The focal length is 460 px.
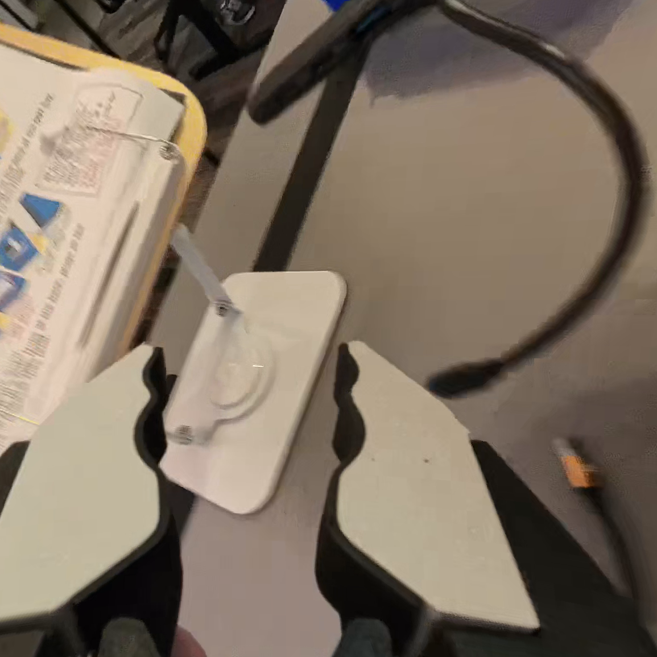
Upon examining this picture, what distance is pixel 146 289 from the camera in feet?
0.970

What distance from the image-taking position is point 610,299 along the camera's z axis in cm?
30.8

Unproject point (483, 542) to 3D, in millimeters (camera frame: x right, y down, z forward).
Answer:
(23, 34, 72)

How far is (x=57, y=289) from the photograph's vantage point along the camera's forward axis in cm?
26.8

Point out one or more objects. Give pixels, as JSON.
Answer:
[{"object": "looping black cable", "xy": [636, 178]}]

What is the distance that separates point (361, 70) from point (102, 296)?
0.405m

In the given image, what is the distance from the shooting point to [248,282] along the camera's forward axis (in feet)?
1.579

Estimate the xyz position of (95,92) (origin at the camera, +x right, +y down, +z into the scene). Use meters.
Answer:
(-0.165, -0.160, 0.316)

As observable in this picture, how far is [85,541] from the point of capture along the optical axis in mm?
61

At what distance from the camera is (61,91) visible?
1.054 feet

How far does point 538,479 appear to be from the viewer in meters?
0.277

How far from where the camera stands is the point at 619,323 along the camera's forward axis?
299mm
